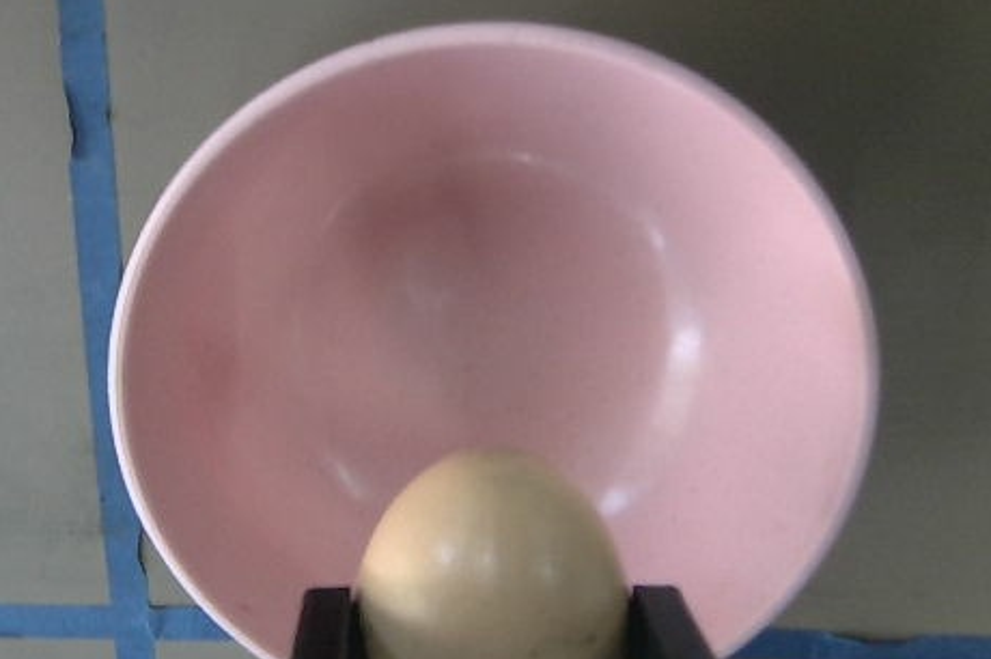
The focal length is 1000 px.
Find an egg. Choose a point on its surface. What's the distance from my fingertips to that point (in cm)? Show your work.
Where the fingertips would meet: at (489, 647), depth: about 16.0 cm
Egg: at (490, 589), depth: about 13.6 cm
Forward = object depth - fingertip depth = 13.6 - 16.0 = -2.4 cm
Right of the fingertips: about -0.2 cm
Down from the fingertips: about -1.7 cm
Straight-line distance = sqrt(forward^2 + right^2 + down^2) = sqrt((-2.4)^2 + (-0.2)^2 + (-1.7)^2) = 2.9 cm
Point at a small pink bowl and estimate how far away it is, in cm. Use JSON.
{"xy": [472, 233], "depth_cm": 21.5}
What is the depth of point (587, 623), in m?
0.139
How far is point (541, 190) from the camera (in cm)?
20.9
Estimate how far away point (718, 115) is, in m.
0.162
